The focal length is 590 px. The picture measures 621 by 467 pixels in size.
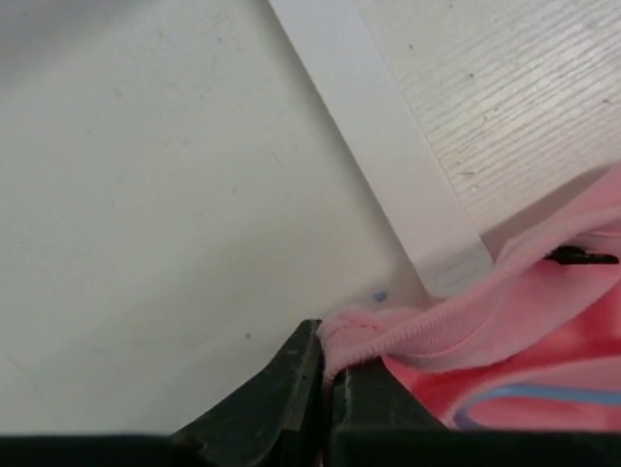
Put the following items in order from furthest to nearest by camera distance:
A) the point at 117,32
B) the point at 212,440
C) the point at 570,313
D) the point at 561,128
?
1. the point at 117,32
2. the point at 561,128
3. the point at 570,313
4. the point at 212,440

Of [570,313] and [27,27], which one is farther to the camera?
[27,27]

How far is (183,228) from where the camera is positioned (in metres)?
0.263

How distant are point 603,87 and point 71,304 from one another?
0.820 feet

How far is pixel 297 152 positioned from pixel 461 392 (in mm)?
125

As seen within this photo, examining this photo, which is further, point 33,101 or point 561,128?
point 33,101

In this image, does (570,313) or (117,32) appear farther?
(117,32)

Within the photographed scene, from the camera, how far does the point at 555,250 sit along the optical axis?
0.544 ft

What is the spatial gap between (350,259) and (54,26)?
0.163 metres

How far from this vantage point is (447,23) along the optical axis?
0.244 metres

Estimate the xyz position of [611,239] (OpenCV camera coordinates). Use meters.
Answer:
(0.089, 0.002, 0.168)

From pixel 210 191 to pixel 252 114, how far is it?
0.123 feet

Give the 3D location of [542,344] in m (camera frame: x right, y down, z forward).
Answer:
(0.076, 0.036, 0.186)

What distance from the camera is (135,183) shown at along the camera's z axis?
0.869 feet

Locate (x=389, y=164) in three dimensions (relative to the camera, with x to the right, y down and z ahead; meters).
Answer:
(0.031, -0.027, 0.232)

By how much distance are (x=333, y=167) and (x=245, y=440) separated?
188 mm

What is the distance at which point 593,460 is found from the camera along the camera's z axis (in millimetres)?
31

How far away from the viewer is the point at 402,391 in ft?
0.308

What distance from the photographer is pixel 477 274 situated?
0.227m

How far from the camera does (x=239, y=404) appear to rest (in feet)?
0.297

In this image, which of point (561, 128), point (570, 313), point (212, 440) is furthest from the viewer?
point (561, 128)

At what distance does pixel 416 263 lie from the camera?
0.760ft

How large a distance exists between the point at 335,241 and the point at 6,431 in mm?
181
